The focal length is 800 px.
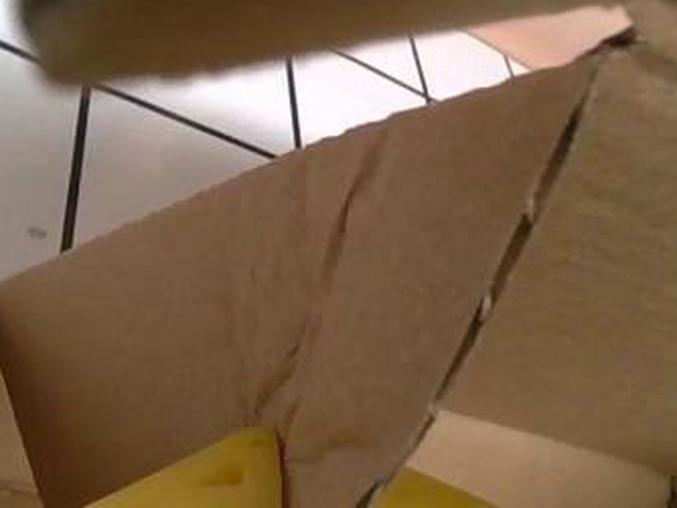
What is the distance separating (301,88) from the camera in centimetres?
38.2

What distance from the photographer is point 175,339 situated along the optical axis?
13.4cm

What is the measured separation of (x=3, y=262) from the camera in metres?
0.230

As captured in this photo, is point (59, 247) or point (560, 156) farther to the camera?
point (59, 247)

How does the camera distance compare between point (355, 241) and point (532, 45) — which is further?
point (532, 45)

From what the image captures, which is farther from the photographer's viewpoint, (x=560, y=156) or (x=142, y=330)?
(x=142, y=330)

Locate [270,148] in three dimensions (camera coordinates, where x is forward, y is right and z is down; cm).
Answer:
(34.2, -2.9, -4.5)

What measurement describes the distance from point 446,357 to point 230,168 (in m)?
0.255

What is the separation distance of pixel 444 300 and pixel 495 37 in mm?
545

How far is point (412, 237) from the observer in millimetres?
80

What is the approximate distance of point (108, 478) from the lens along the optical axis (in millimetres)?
150

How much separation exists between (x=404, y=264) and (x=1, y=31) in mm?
249

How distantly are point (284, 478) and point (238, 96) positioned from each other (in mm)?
283

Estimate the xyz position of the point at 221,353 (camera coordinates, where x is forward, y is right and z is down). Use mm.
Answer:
(123, -18, 15)

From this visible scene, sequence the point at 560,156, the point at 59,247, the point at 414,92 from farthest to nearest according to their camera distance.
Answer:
1. the point at 414,92
2. the point at 59,247
3. the point at 560,156

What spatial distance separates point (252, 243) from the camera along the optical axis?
11.6 cm

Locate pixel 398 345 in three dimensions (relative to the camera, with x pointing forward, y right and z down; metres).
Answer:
(0.077, 0.005, 0.008)

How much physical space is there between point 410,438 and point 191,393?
6.6cm

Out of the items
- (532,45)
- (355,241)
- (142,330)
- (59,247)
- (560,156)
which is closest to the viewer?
(560,156)

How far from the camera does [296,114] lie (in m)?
0.368

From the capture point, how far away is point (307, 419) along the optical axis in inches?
3.33

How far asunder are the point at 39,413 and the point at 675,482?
251 mm

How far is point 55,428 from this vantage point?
16.6 centimetres
